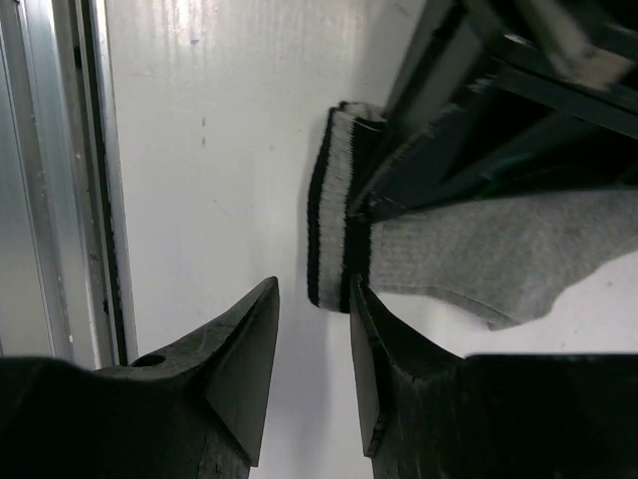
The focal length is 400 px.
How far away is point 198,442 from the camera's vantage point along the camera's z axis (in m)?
0.064

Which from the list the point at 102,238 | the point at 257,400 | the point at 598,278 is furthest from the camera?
the point at 598,278

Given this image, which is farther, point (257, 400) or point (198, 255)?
point (198, 255)

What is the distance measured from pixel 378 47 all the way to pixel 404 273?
98mm

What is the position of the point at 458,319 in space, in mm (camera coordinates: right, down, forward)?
(70, 40, 197)

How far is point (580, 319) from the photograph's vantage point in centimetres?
20.3

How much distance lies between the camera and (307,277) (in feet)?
0.591

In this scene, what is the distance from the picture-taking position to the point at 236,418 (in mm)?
87

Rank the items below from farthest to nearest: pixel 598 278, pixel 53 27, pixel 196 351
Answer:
pixel 598 278 > pixel 53 27 > pixel 196 351

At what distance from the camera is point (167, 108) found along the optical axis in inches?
6.07

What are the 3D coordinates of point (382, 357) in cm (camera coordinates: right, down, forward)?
(1.2, 2.3, 7.6)

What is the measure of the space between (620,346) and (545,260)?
81mm

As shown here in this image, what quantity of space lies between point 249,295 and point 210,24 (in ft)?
0.335

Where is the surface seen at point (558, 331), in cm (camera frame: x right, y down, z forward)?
(12.6, 4.9, 20.4)

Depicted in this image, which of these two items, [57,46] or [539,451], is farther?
[57,46]

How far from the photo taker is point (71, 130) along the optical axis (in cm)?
15.3

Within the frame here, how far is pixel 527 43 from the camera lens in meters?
0.080

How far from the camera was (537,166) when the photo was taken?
0.410ft

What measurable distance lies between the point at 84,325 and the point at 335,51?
159 mm

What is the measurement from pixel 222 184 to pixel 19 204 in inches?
3.16

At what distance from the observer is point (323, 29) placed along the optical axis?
5.94 inches

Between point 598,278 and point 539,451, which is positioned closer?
point 539,451

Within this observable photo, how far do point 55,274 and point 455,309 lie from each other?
0.601ft
